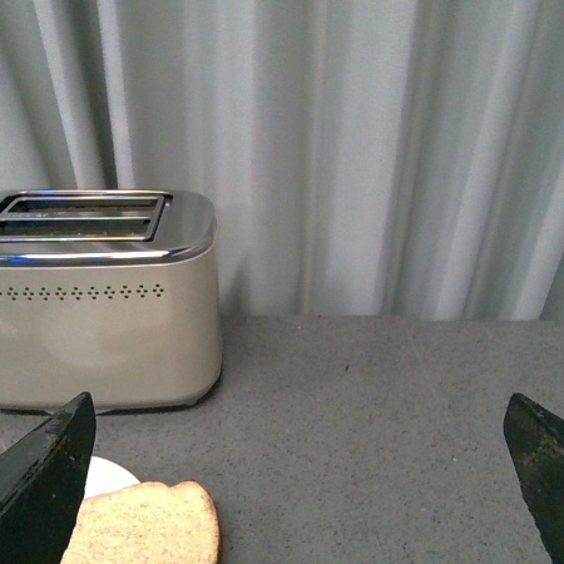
Would tapping the toaster at x=74, y=291 from the left move it closer to the middle of the image?
Yes.

Suppose the planner flips the frame vertically. Which side, left or right, holds the bread at x=149, y=533?
Left.

